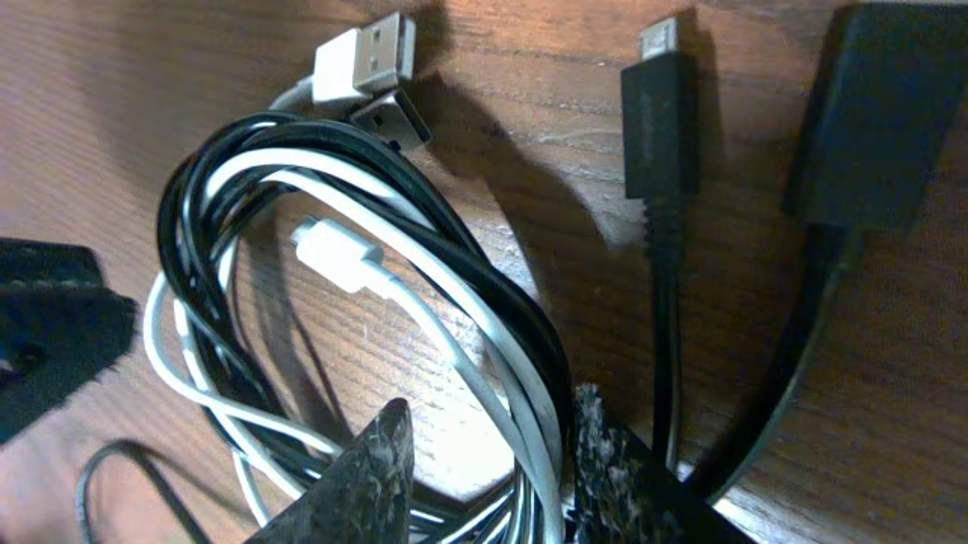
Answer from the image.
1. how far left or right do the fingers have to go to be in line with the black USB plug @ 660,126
2.8 centimetres to the right.
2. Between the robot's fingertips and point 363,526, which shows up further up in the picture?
The robot's fingertips.
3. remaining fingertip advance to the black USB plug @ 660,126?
0.6 centimetres.
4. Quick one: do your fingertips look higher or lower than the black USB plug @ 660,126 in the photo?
Lower.
